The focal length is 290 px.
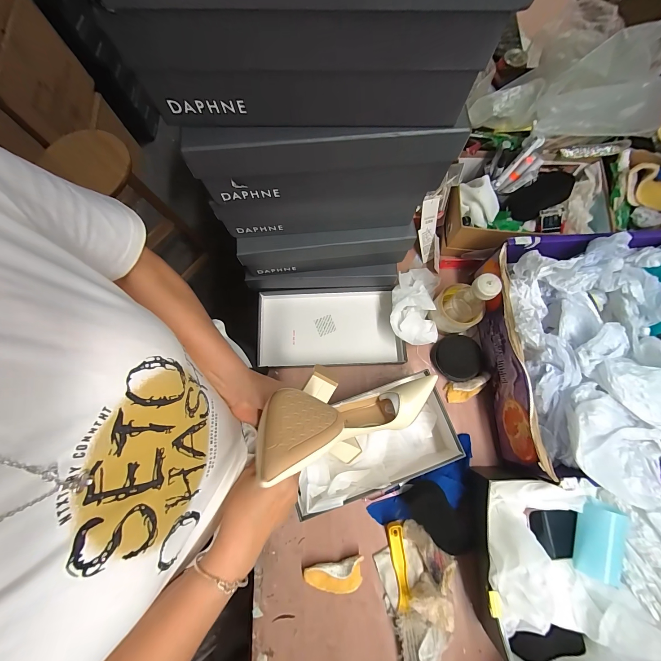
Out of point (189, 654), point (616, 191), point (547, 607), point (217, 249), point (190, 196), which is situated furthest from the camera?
point (190, 196)

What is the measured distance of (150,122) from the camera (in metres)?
1.409

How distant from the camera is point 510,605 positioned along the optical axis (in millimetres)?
455

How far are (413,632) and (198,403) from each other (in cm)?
53.0

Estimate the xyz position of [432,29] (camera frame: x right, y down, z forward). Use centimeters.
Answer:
(7.4, -22.0, 21.2)

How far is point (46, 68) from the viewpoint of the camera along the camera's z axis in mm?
976

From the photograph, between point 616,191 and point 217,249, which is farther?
point 217,249

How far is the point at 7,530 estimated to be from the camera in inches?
5.57

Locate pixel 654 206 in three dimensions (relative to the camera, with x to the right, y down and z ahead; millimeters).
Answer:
(657, -252, 589)

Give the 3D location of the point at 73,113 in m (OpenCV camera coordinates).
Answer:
(-0.951, -0.805, 1.075)

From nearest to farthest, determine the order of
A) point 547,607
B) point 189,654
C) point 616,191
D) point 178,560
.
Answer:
point 178,560 < point 189,654 < point 547,607 < point 616,191

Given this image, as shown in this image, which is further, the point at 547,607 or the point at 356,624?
the point at 356,624

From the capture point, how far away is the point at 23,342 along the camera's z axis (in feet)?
0.514

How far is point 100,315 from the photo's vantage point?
0.197 m

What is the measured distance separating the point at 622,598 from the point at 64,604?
0.705 m

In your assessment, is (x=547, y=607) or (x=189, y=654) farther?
(x=547, y=607)

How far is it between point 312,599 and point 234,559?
35.5 centimetres

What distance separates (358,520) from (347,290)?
1.485 feet

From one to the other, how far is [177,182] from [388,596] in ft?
6.174

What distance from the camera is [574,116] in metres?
0.537

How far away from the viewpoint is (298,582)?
0.522m

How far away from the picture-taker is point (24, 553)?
5.78 inches

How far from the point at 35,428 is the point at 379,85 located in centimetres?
35.0
